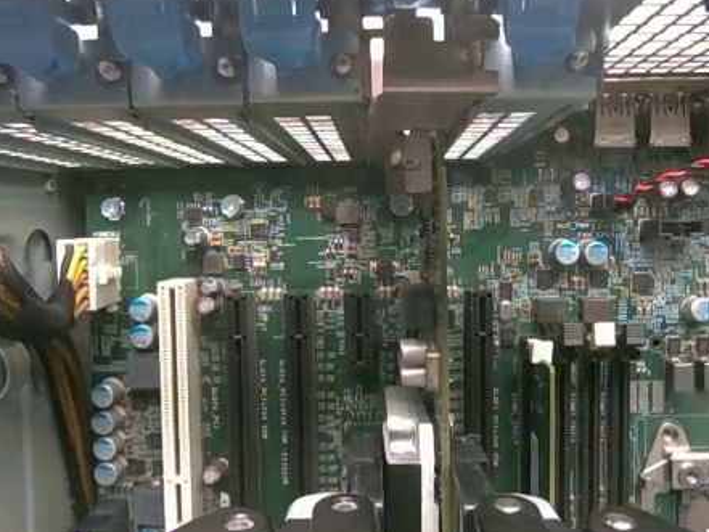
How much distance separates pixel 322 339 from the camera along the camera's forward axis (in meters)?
0.222

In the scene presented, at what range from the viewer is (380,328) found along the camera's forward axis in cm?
22.0

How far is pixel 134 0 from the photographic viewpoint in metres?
0.094

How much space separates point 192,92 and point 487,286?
0.444 feet

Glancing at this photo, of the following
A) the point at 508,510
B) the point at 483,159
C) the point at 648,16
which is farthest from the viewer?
the point at 483,159

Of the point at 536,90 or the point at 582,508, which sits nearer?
the point at 536,90

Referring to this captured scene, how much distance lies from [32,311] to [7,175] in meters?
0.053

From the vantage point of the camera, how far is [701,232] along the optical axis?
8.39 inches

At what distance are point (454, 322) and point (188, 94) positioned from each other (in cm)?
13.3

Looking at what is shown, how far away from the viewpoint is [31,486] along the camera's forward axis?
8.00 inches

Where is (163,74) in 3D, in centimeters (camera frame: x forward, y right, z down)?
(10.8, -3.2, -3.3)

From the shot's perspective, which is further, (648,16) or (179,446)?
(179,446)

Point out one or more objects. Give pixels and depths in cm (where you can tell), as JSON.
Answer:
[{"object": "gpu", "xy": [442, 341]}, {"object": "green motherboard", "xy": [301, 248], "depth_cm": 22.0}]

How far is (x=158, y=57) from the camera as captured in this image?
0.336ft

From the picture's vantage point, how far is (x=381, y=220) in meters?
0.218

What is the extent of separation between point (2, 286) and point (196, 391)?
80mm

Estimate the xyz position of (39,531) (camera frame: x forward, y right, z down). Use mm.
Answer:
(207, -101, 85)

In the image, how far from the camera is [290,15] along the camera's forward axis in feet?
0.316
